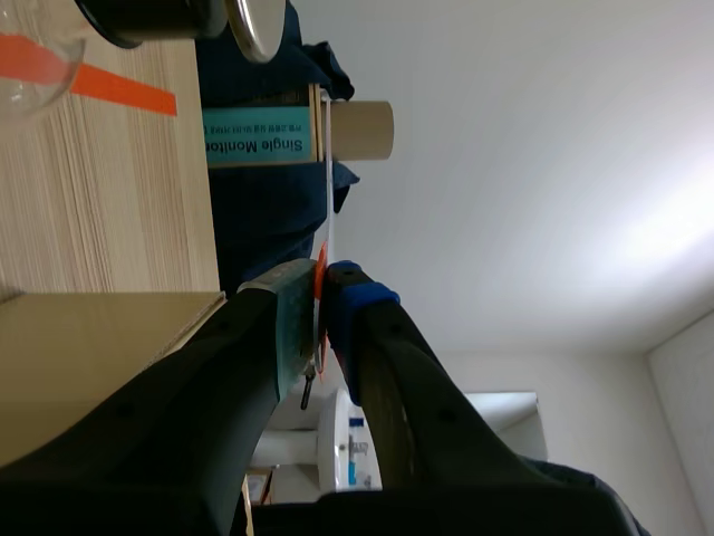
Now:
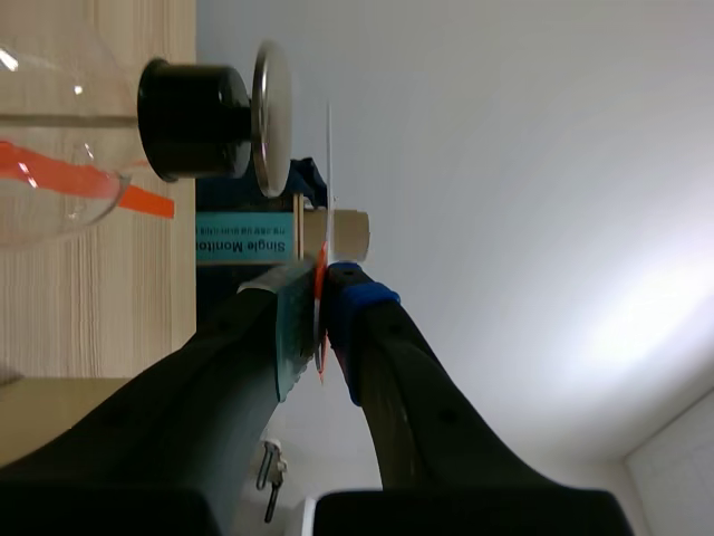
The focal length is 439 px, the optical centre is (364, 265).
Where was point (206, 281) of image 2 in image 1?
[220, 184]
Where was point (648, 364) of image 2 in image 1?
[684, 264]
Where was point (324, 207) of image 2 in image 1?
[341, 100]
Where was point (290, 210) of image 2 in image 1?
[306, 104]
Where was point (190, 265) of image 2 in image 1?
[200, 168]
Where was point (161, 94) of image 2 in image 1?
moved
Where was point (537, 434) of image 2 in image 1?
[560, 332]
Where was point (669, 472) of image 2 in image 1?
[690, 367]
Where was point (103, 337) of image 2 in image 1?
[110, 248]
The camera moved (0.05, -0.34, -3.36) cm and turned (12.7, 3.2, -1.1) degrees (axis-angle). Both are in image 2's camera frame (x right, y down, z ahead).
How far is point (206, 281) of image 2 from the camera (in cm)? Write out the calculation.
Match in image 1: (220, 184)
Lens distortion: small
With the camera's turn undone = (220, 184) rotated by (-12.7, -3.2, 1.1) degrees = (196, 279)
Disparity in x = 196 - 206 = -10 px
Pixels from centre = 196 - 364 = -168 px
Depth = (focal length * move right - pixels from centre * move ahead) / disparity = (439 * 0.05 - (-168) * (-3.36)) / (-10) = (21.95 - 564.48) / (-10) = -542.53 / (-10) = 54.3 cm
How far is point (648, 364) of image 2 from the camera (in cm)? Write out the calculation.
Match in image 1: (684, 264)
Lens distortion: small
With the camera's turn undone = (684, 264) rotated by (-12.7, -3.2, 1.1) degrees = (654, 367)
Disparity in x = 654 - 648 = 6 px, too small to triangulate
Depth by eye: about 167.0 cm
